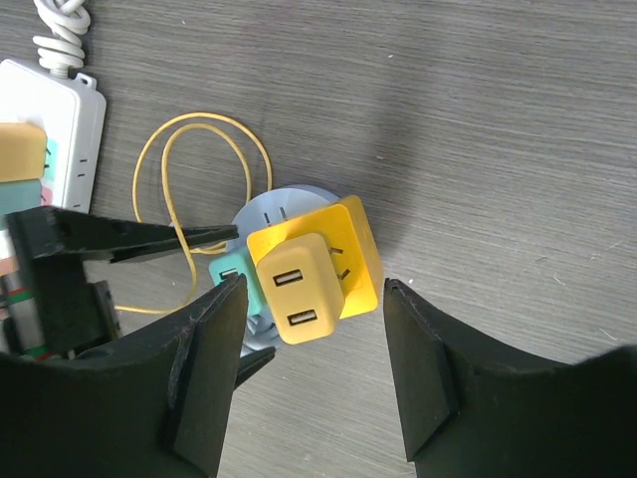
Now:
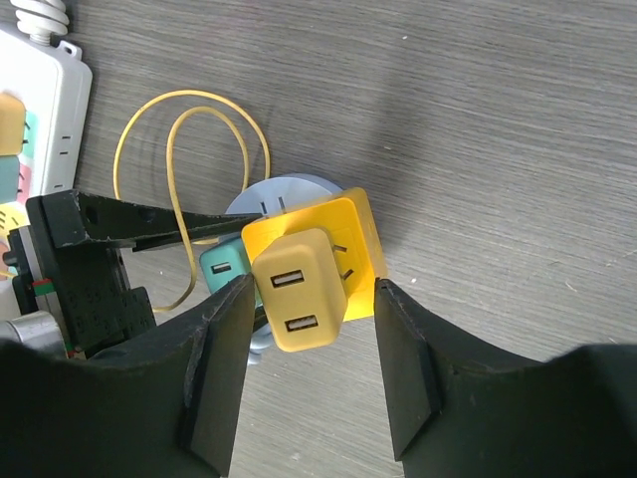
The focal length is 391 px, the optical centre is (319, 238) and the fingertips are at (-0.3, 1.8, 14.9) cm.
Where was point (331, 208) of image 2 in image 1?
[327, 214]
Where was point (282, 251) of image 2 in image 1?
[282, 253]
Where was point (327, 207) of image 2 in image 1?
[323, 213]
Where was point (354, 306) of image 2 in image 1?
[352, 302]
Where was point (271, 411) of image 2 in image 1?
[281, 414]
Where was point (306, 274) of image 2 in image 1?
[305, 273]
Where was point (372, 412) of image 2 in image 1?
[379, 411]
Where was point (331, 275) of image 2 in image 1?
[329, 274]
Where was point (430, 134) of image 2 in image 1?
[419, 143]
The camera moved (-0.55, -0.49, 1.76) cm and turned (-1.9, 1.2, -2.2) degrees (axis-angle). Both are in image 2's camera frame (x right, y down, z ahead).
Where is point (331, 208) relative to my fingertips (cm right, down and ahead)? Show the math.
Match in image 1: (327, 214)
Lens distortion: small, but the parallax is too slight for a reliable depth
Estimated depth ~ 18.0 cm
Right of the camera = (x - centre x) * depth / focal length = (331 - 319) * 18.0 / 391 = 0.6 cm
Down from the camera = (y - centre y) * depth / focal length = (208 - 238) * 18.0 / 391 = -1.4 cm
From the fingertips = (right, down, depth) - fingertips = (0.6, -1.4, 18.0) - (-0.3, 1.8, 14.9) = (0.9, -3.2, 3.1) cm
Is that point where the fingertips would close? no
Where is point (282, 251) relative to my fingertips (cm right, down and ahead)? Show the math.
Match in image 1: (282, 253)
Lens distortion: small
With the camera's turn undone = (282, 253) rotated by (1.9, -1.2, 2.2) degrees = (273, 238)
Shift in y = 238 - 251 = -13 px
Pixels from centre = 238 - 238 = 0 px
Depth = (focal length * move down - pixels from centre * move ahead) / shift = (391 * (-0.49) - 0 * 1.76) / (-13) = (-191.59 - 0) / (-13) = -191.59 / (-13) = 14.7 cm
Right of the camera = (x - centre x) * depth / focal length = (282 - 319) * 14.7 / 391 = -1.4 cm
Down from the camera = (y - centre y) * depth / focal length = (251 - 238) * 14.7 / 391 = 0.5 cm
From the fingertips = (right, down, depth) - fingertips = (-1.4, 0.5, 14.7) - (-0.3, 1.8, 14.9) = (-1.1, -1.3, -0.2) cm
Is that point where the fingertips would close? maybe
